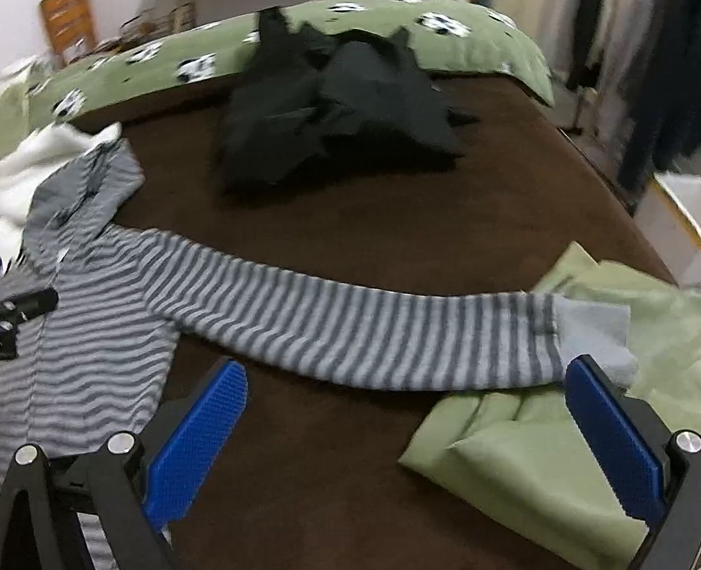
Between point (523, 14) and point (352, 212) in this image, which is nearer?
point (352, 212)

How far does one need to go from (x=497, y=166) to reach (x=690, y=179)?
952mm

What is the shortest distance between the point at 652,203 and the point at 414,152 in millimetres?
926

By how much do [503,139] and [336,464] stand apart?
582 mm

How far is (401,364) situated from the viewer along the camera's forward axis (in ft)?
1.175

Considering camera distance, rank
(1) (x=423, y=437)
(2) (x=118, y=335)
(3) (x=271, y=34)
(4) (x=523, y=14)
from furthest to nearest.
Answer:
(4) (x=523, y=14) > (3) (x=271, y=34) > (2) (x=118, y=335) > (1) (x=423, y=437)

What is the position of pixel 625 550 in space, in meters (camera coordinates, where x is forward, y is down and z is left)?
(0.177, 0.195, -0.179)

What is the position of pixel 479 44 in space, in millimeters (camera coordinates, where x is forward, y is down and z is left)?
(750, -553, -284)

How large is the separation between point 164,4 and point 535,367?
7.882ft

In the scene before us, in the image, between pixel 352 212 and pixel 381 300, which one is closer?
pixel 381 300

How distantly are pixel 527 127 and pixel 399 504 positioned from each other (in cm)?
65.8

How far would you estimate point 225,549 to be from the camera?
0.885 feet

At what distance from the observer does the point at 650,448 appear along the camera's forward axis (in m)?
0.060

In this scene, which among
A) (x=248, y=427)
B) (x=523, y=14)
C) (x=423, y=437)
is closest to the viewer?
(x=423, y=437)

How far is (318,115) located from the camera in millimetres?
523

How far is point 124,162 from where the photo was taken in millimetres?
622

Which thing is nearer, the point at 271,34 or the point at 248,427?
the point at 248,427

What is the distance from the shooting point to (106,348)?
15.91 inches

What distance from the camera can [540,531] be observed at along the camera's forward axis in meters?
0.229

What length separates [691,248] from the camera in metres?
0.796

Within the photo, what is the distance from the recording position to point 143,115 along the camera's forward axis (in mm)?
778

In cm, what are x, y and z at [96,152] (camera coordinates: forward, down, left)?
(61.1, -23.4, 49.7)

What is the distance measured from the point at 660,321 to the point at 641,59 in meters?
0.952
